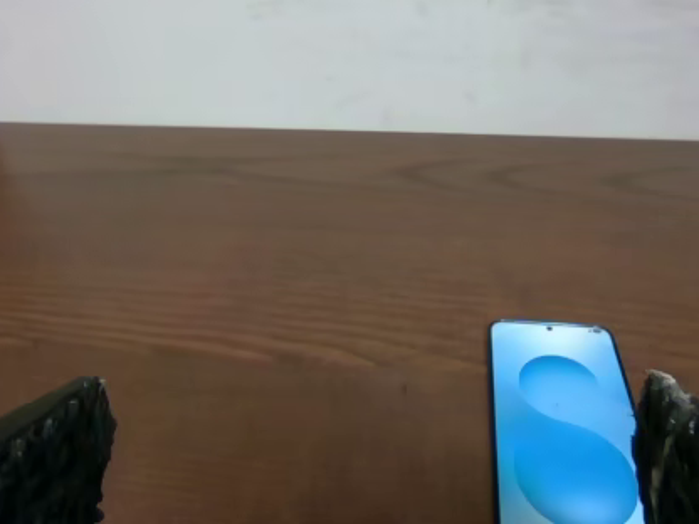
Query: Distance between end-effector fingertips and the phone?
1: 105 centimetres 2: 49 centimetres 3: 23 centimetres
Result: 3
